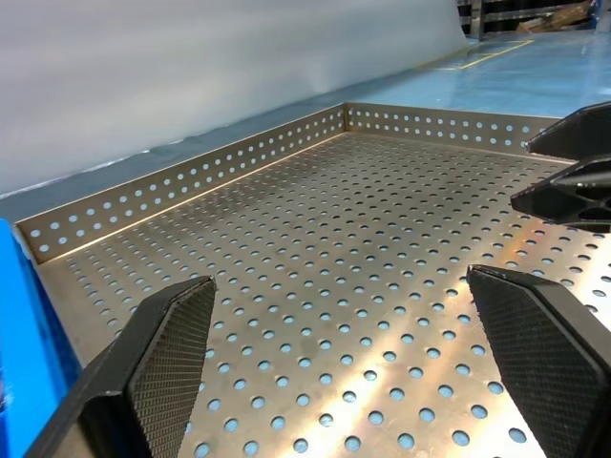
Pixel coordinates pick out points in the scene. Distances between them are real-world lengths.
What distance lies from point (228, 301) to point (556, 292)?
232 millimetres

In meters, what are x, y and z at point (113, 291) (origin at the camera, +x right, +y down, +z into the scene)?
(-0.155, 0.047, 0.301)

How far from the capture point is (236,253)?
0.330 metres

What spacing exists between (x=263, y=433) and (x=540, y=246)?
0.235m

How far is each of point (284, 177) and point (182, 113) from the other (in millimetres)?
241

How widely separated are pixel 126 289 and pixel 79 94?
32.9 cm

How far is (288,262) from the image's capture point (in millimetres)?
309

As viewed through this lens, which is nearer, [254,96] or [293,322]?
[293,322]

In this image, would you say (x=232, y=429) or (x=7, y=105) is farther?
(x=7, y=105)

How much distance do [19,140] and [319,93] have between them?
1.659ft

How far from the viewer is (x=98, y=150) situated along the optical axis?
20.70 inches

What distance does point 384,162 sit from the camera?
1.503 feet

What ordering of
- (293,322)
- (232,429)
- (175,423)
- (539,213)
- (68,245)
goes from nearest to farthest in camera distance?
1. (175,423)
2. (539,213)
3. (232,429)
4. (293,322)
5. (68,245)

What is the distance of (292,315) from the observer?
25.7 centimetres

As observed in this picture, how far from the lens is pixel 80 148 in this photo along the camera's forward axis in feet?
1.673

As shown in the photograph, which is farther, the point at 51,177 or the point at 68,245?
the point at 51,177

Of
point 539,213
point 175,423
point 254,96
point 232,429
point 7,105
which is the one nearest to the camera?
point 175,423

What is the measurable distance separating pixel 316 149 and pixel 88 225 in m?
0.301

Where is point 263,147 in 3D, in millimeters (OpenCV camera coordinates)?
(-54, -108, 472)

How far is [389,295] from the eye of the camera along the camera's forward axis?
0.853 ft

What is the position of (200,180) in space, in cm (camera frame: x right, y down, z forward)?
(-11.9, -5.9, 42.5)

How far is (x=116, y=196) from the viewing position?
1.210 ft

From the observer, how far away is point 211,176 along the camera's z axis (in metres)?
0.433
